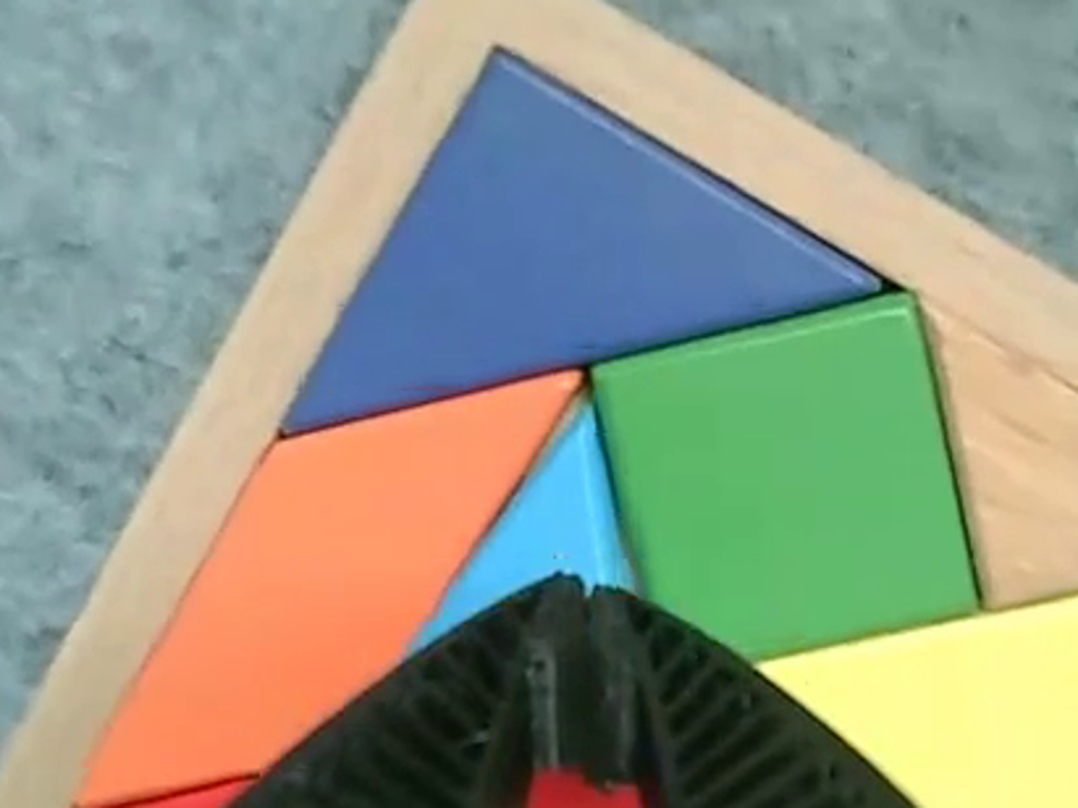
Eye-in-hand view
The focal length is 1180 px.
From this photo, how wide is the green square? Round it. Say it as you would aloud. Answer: four centimetres
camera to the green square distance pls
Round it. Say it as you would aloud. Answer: thirteen centimetres
